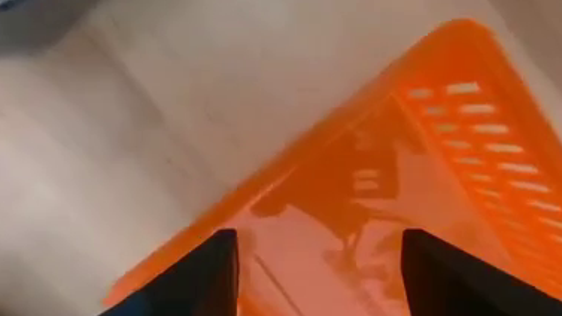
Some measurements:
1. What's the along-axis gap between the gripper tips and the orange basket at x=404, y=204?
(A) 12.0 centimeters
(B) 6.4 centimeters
(B) 6.4 centimeters
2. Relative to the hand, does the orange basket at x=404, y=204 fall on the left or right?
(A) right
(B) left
(A) right
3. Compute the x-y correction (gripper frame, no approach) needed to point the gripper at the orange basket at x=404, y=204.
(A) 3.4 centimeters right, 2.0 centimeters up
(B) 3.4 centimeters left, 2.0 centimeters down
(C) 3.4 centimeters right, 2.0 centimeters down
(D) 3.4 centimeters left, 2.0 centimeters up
(C) 3.4 centimeters right, 2.0 centimeters down
